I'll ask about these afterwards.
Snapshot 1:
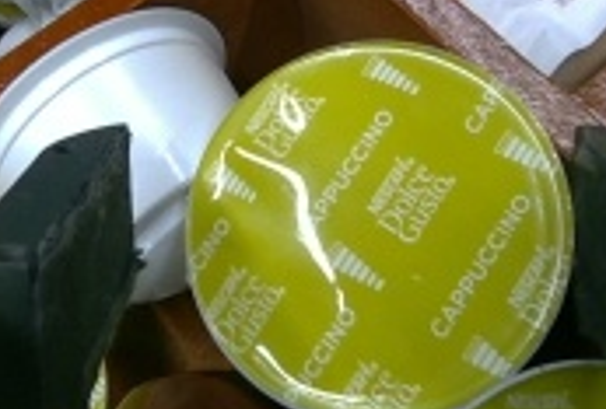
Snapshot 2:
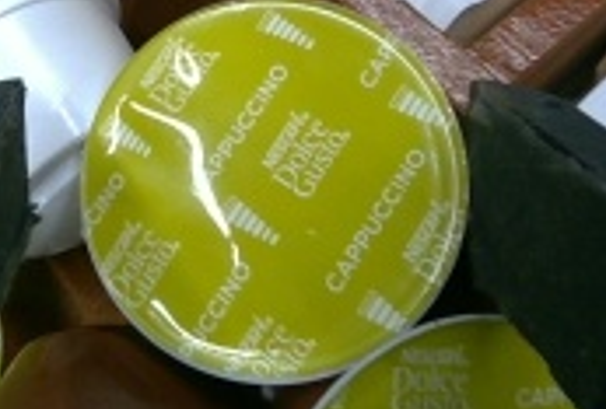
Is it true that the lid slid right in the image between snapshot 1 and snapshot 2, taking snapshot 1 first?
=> no
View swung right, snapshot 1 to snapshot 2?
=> yes
